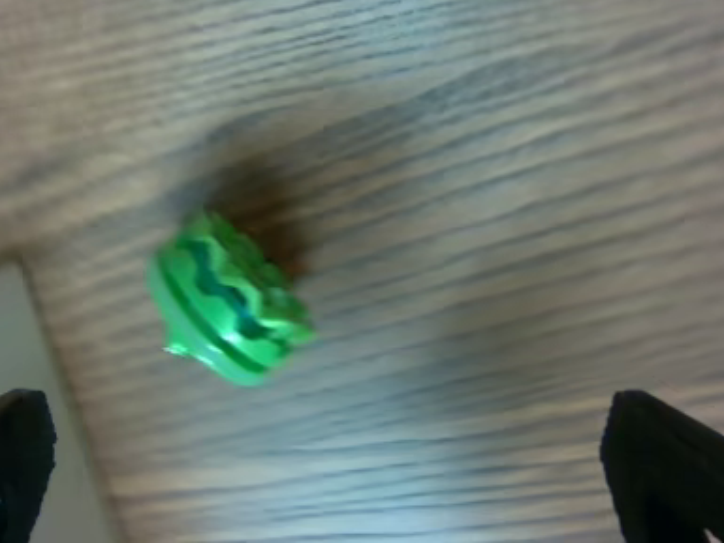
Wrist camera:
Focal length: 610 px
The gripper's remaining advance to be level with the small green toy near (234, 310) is 64 millimeters.
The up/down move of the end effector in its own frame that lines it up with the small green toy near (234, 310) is 23 millimeters down.
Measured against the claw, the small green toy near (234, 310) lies left.
